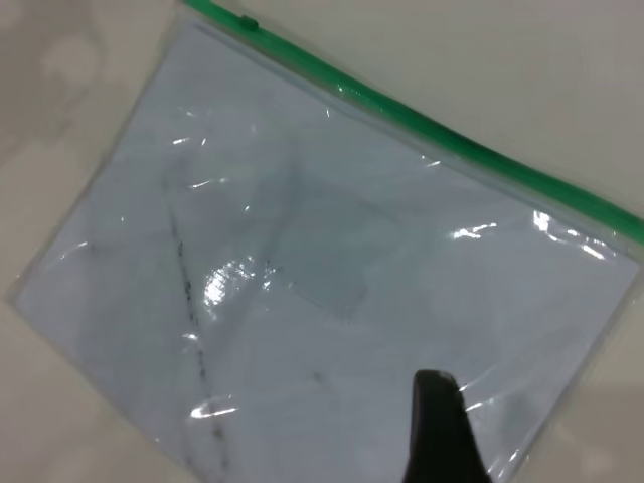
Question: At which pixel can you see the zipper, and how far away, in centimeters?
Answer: column 423, row 125, 34.6 cm

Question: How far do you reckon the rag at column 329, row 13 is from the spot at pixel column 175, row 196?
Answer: Can't see any rag.

